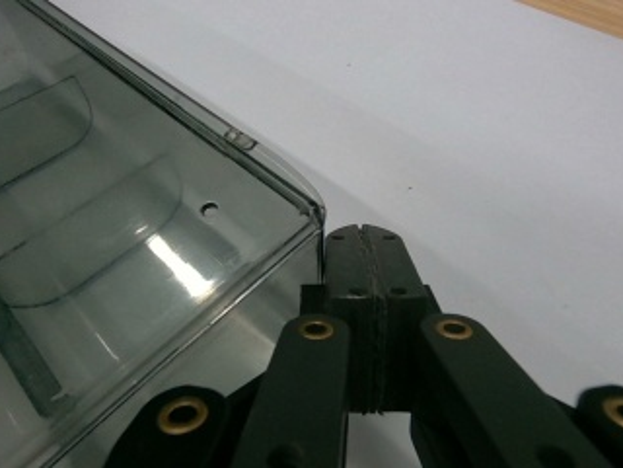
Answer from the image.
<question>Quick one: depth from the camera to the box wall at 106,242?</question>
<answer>Around 13.1 centimeters</answer>
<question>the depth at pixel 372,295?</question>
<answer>Around 7.6 centimeters</answer>
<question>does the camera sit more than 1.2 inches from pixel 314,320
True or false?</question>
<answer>True</answer>
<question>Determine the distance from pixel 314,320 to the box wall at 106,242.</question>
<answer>Around 8.8 centimeters</answer>
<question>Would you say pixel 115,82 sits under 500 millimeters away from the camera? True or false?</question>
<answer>True</answer>
